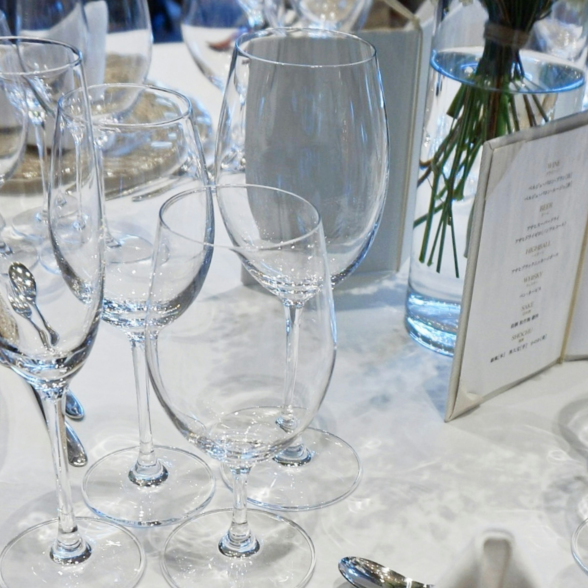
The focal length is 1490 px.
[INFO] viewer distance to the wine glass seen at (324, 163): 74.0cm
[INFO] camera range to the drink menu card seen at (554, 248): 80.4cm
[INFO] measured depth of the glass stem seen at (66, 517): 69.2cm
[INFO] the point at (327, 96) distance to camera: 72.9cm
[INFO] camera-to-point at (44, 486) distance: 73.7cm
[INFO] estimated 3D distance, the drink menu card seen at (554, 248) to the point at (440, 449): 12.9cm
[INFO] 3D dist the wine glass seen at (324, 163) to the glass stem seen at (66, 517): 21.3cm
